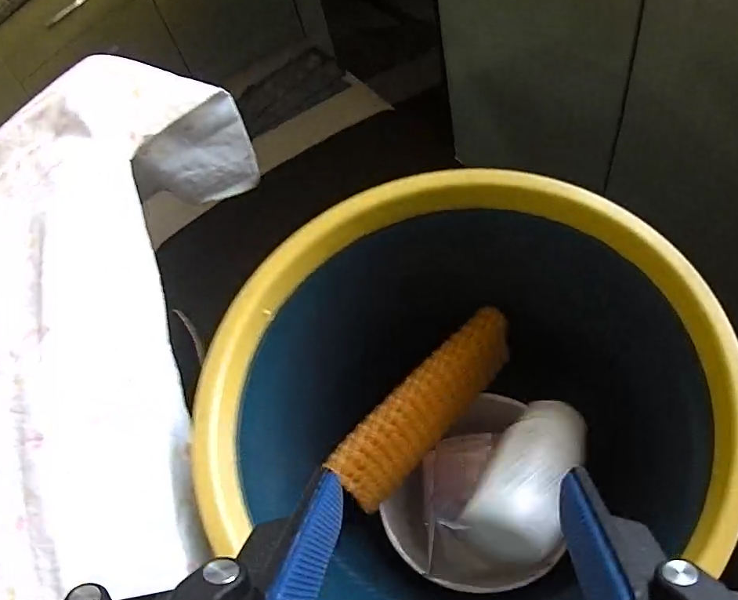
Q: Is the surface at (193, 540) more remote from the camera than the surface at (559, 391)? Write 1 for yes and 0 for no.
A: 0
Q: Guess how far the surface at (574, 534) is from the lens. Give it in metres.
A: Somewhere near 0.093 metres.
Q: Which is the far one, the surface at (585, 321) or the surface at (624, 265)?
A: That would be the surface at (585, 321).
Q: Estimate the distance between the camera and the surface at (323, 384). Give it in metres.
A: 0.262 metres.
